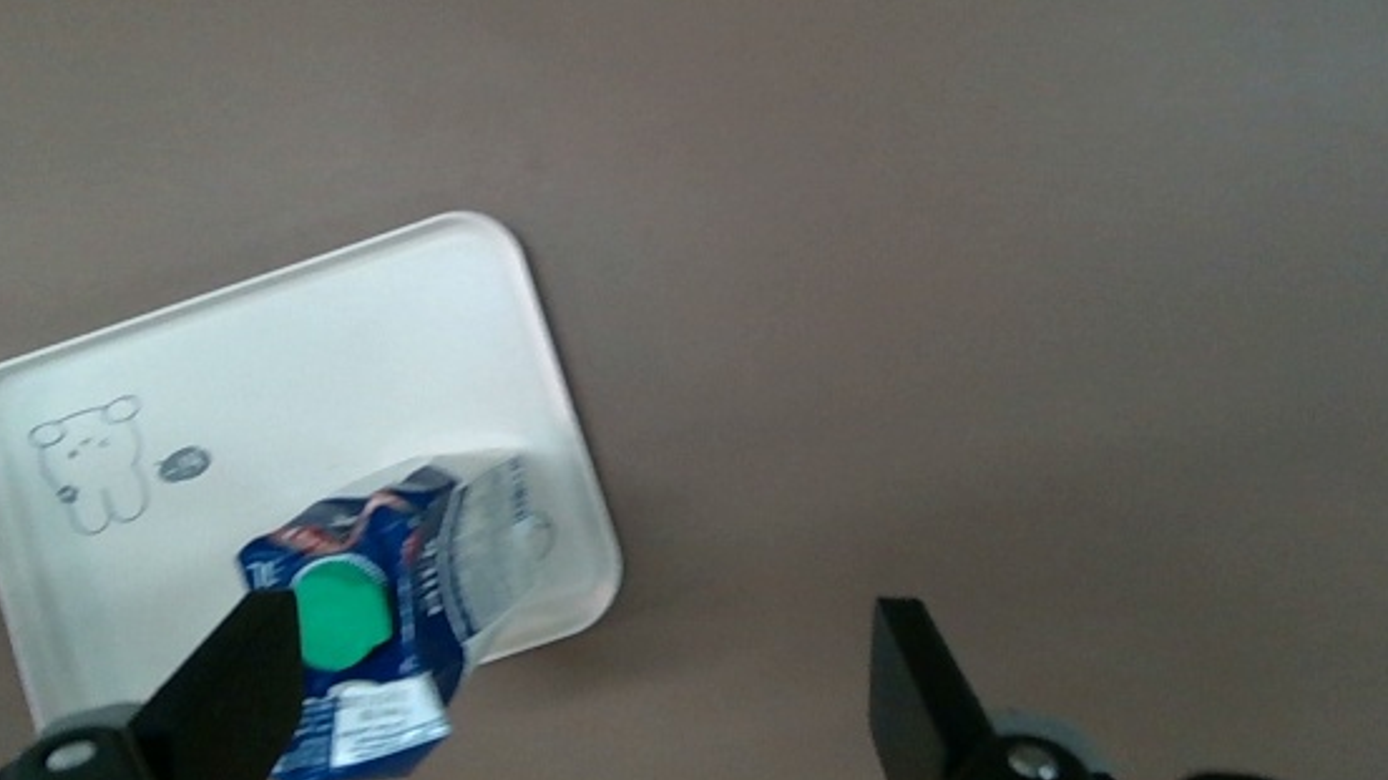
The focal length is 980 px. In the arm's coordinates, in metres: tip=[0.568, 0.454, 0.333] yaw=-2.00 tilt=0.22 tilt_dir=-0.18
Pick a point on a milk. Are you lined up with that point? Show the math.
Milk: at (378, 632)
Where the gripper would land: (671, 448)
Error right in the image ≈ -0.091 m
Error up in the image ≈ -0.045 m
Image right, in the arm's axes = (cos(yaw), sin(yaw)) = (cos(-2.00), sin(-2.00)) = (-0.416, -0.909)
Image up, in the arm's axes = (-sin(yaw), cos(yaw)) = (0.909, -0.416)
Move = error right × image right + error up × image up = -0.091 × (-0.416, -0.909) + (-0.045) × (0.909, -0.416) = (-0.003, 0.101) m
Goal = tip + move = (0.568, 0.454) + (-0.003, 0.101) = (0.565, 0.555) m
Distance to move = √((-0.003)² + 0.101²) = 0.101 m
Lined up (within 0.02 m)? 0.101 ≥ 0.02, so no
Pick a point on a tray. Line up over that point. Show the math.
Tray: at (277, 391)
Where the gripper would land: (671, 448)
Error right in the image ≈ -0.207 m
Error up in the image ≈ 0.032 m
Image right, in the arm's axes = (cos(yaw), sin(yaw)) = (cos(-2.00), sin(-2.00)) = (-0.416, -0.909)
Image up, in the arm's axes = (-sin(yaw), cos(yaw)) = (0.909, -0.416)
Move = error right × image right + error up × image up = -0.207 × (-0.416, -0.909) + 0.032 × (0.909, -0.416) = (0.115, 0.175) m
Goal = tip + move = (0.568, 0.454) + (0.115, 0.175) = (0.683, 0.629) m
Distance to move = √(0.115² + 0.175²) = 0.209 m
Already lined up (within 0.02 m)? 0.209 ≥ 0.02, so no
